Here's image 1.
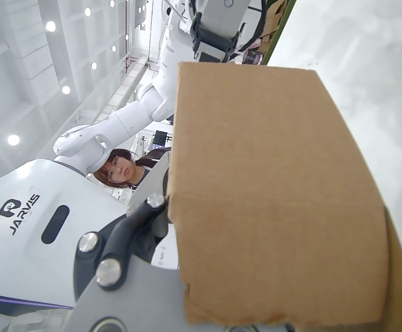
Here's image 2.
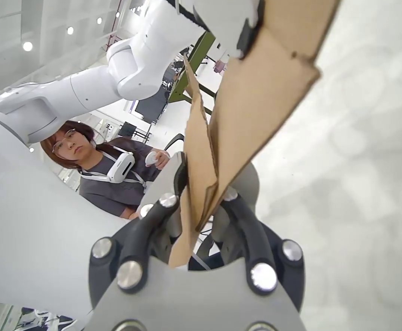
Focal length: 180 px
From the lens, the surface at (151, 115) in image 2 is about 524.8 centimeters away.
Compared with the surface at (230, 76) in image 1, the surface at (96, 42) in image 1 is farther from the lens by 457.7 centimeters.
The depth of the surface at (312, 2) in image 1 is 35.6 centimeters.
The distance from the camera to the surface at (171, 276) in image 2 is 6.1 centimeters.
